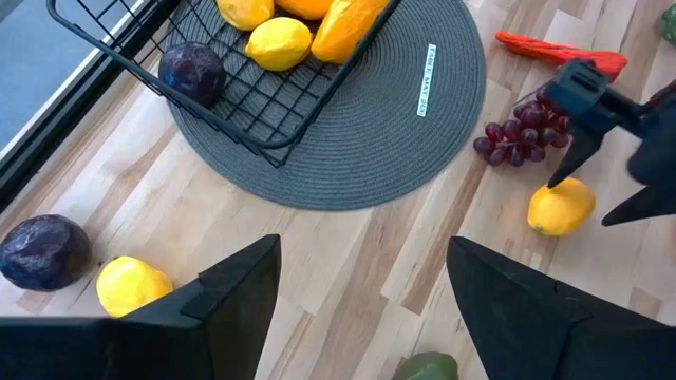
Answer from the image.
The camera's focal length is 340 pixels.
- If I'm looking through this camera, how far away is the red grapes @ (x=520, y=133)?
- 35.0 centimeters
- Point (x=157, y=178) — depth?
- 35.0 centimeters
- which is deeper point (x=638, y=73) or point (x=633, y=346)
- point (x=638, y=73)
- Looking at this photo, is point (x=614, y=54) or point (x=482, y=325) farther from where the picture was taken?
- point (x=614, y=54)
